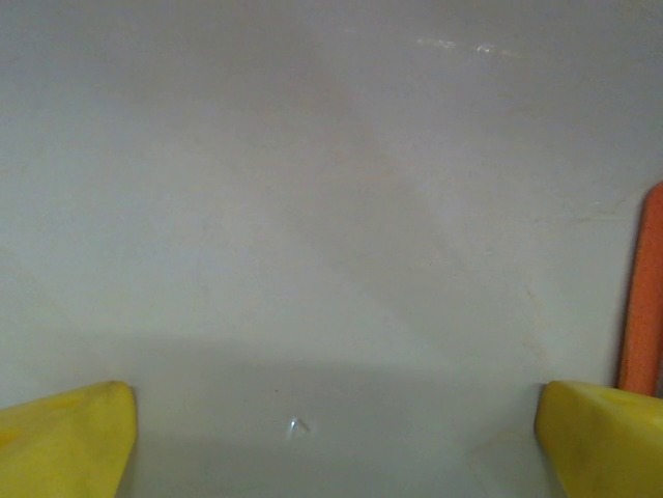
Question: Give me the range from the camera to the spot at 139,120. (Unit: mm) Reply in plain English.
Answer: Along the camera's viewing axis, the spot at 139,120 is 92 mm out.

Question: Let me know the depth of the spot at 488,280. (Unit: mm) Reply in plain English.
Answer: Looking through the camera, the spot at 488,280 is about 91 mm away.

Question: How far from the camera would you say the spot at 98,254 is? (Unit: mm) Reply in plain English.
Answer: The spot at 98,254 appears at a camera distance of 93 mm.

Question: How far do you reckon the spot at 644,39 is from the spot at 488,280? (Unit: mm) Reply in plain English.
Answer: Measured in 3D, the distance from the spot at 644,39 to the spot at 488,280 is 63 mm.

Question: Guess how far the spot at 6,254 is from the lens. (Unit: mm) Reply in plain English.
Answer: The spot at 6,254 has a depth from the camera of 94 mm.

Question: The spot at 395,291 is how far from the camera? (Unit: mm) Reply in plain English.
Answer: Relative to the camera, the spot at 395,291 sits at a depth of 92 mm.

